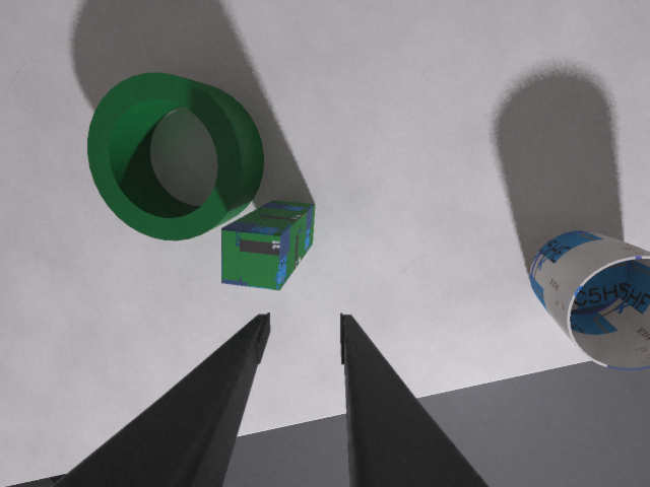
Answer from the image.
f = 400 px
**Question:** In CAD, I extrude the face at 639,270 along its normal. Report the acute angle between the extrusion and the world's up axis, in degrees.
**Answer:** about 87°

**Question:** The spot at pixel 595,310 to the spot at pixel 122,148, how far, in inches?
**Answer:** about 14 inches

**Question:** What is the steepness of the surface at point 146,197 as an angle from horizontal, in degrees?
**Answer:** about 90°

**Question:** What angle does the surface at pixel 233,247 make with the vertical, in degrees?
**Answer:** about 90°

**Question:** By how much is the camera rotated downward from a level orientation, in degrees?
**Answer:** about 73°

